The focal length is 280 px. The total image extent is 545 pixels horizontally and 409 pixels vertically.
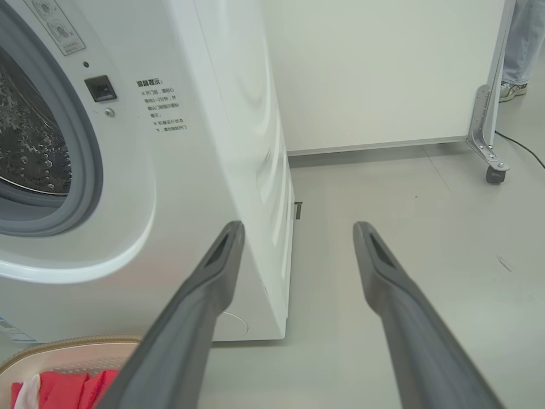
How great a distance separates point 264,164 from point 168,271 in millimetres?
203

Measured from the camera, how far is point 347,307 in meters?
0.522

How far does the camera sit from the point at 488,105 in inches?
29.07

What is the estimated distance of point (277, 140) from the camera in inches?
22.86

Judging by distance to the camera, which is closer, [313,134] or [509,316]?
[509,316]

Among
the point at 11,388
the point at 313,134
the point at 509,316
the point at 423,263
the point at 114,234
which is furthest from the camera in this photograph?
the point at 313,134

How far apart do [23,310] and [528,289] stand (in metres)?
0.885

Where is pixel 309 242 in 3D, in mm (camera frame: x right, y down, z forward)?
(90, 92, 673)

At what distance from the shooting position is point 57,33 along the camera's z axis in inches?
8.55

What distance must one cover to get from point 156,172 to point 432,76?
0.760m

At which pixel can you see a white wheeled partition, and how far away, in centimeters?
(378, 74), 72.2 centimeters

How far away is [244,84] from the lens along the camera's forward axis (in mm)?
358

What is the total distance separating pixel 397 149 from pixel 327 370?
0.761m

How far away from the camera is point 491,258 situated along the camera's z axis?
1.772ft

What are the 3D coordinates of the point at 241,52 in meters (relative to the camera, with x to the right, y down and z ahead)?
(-0.039, -0.193, 0.352)

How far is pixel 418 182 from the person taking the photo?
78.0 centimetres

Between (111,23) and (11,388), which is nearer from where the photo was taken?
(111,23)

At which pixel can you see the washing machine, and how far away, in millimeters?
(197,142), 248 millimeters

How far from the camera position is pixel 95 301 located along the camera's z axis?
422 millimetres
